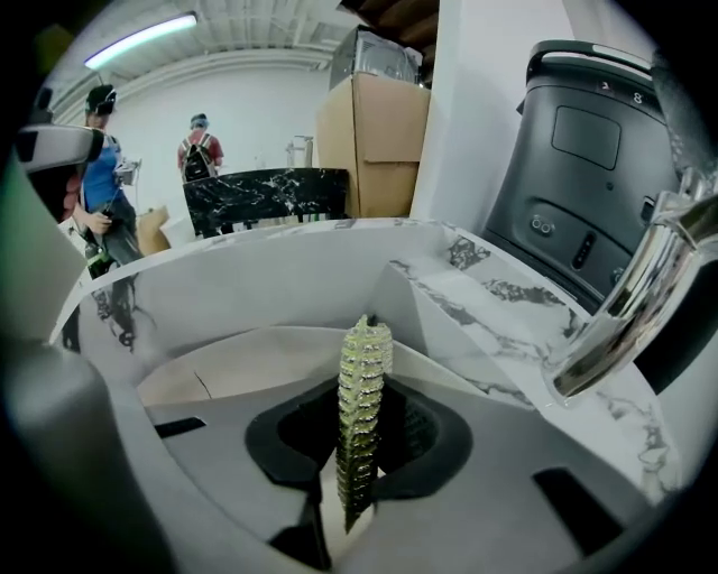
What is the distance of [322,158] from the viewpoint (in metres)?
0.675

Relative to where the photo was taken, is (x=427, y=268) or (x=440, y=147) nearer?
(x=427, y=268)

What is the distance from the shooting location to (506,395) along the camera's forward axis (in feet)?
0.291

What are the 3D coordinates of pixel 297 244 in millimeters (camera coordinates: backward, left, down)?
(-136, 55, -38)

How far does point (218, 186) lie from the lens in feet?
1.164

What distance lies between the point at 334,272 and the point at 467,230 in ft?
2.390

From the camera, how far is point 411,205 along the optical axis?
0.614 meters

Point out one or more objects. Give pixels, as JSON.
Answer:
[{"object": "scrubber", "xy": [364, 388]}, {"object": "chrome faucet", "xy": [628, 297]}]

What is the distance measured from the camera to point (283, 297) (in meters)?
0.156

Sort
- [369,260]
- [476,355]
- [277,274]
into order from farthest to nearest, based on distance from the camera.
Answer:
[369,260], [277,274], [476,355]

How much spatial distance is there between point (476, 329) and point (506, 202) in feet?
1.621

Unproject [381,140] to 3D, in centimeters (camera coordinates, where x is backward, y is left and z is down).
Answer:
(-40.2, -5.3, -43.3)

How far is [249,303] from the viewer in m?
0.141

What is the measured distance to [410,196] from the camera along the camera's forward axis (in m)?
0.585

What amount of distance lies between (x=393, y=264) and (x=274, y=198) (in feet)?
1.586

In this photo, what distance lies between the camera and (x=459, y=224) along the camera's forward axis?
0.616 meters

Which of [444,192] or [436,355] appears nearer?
[436,355]

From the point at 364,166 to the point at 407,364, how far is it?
1.810 feet
